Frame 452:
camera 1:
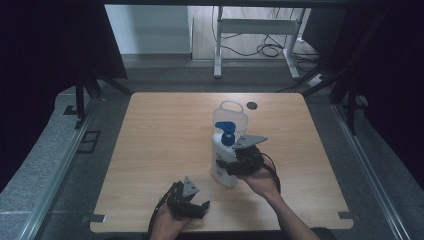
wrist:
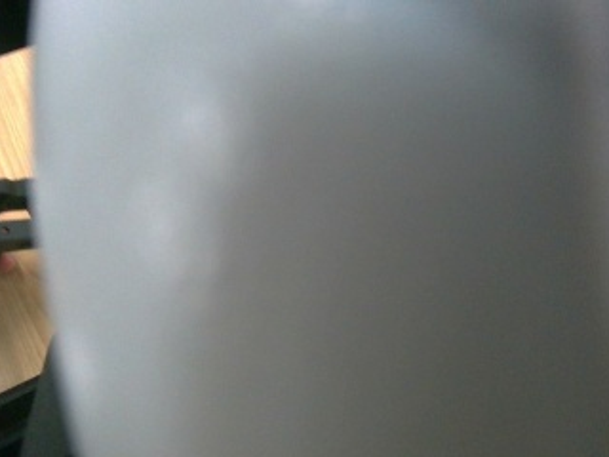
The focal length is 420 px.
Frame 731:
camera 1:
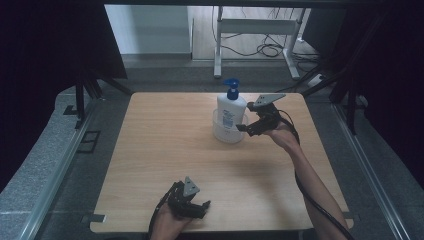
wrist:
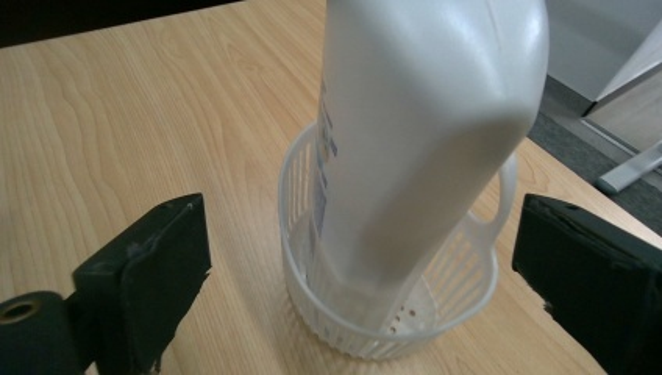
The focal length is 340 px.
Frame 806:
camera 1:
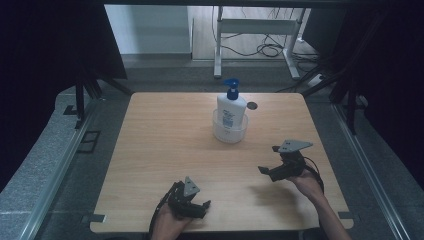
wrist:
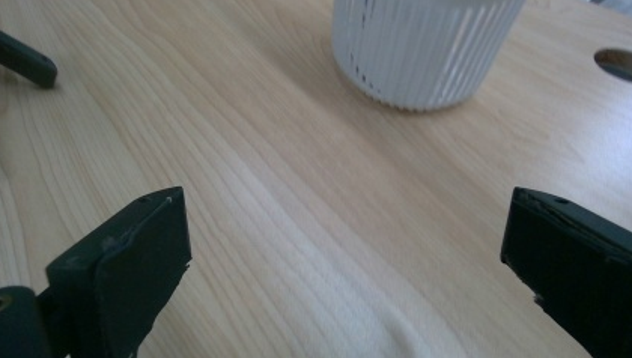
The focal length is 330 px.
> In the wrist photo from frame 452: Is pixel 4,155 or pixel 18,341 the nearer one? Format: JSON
{"value": "pixel 18,341"}
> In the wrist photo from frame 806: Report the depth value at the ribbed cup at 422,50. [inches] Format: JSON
{"value_in": 7.6}
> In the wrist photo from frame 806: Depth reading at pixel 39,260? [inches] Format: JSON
{"value_in": 6.6}
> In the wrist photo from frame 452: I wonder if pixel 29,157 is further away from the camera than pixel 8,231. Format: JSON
{"value": true}
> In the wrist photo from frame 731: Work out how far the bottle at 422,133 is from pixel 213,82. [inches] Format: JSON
{"value_in": 13.8}
